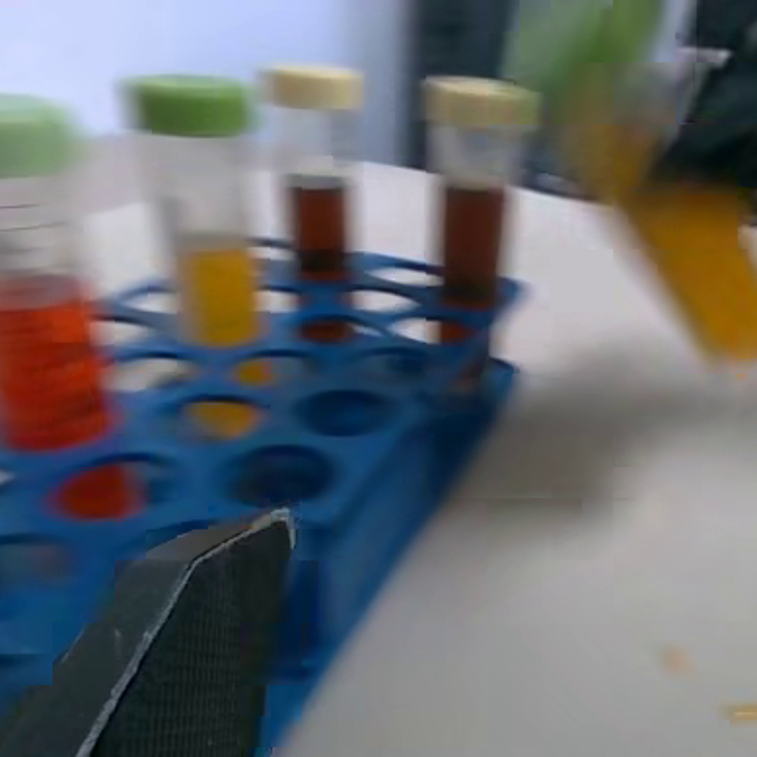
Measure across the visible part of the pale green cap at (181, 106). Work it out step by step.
Actual size ≈ 3.2 cm
Edge pixels: (129, 106), (250, 106)
Size in pixels = 250 - 129 = 121 px
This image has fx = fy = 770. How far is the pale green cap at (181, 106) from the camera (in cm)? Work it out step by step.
Distance from the camera = focal length × actual size / size in pixels = 770 × 3.2 / 121 = 20.4 cm
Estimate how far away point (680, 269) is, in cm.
20.5
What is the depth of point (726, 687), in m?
0.196
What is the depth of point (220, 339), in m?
0.249
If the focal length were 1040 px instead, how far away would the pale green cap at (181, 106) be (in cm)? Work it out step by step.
Distance from the camera = focal length × actual size / size in pixels = 1040 × 3.2 / 121 = 27.5 cm
